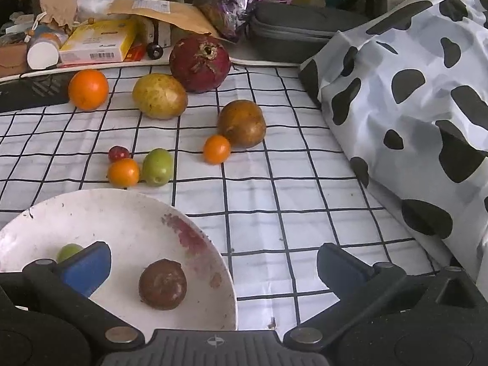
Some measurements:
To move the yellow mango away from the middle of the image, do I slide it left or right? left
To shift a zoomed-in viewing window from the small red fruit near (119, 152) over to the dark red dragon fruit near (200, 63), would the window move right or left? right
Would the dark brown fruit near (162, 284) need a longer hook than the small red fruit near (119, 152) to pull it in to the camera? no
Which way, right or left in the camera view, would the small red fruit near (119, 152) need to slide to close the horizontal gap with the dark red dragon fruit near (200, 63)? right
